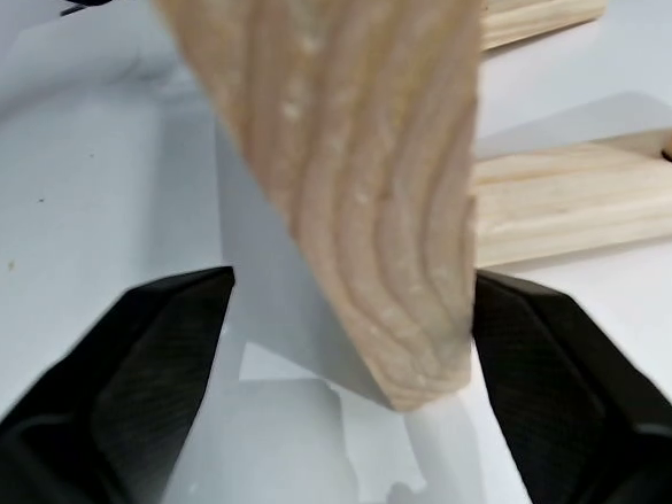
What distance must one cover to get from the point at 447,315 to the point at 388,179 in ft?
0.13

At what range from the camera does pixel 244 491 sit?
10.4 cm

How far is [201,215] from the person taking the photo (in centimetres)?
19.5

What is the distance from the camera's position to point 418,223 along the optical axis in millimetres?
67

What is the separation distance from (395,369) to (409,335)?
0.054ft

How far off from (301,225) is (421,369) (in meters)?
0.06

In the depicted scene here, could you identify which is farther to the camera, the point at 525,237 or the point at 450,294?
the point at 525,237

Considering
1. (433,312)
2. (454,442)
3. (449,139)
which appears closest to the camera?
(449,139)

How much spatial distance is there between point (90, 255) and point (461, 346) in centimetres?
19.2

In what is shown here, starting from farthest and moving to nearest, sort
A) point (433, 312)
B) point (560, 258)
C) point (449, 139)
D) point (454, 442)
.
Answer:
point (560, 258), point (454, 442), point (433, 312), point (449, 139)

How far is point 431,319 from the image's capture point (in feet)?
0.27

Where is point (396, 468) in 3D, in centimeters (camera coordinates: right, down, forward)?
(1.8, 6.4, 10.1)

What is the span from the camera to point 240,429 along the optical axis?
11.6 cm

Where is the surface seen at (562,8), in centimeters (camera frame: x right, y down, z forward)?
(16.0, -17.2, 25.0)

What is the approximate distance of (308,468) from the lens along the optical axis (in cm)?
10.5

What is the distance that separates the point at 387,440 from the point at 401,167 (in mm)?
86

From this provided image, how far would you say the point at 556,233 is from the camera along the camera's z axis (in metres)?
0.13

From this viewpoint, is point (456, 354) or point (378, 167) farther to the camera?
point (456, 354)

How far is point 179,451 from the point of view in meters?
0.07

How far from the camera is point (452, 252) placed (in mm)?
72

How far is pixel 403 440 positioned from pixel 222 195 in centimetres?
16.0

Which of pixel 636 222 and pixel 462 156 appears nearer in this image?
pixel 462 156

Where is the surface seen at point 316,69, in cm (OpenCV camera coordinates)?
(-0.3, -2.7, 5.3)
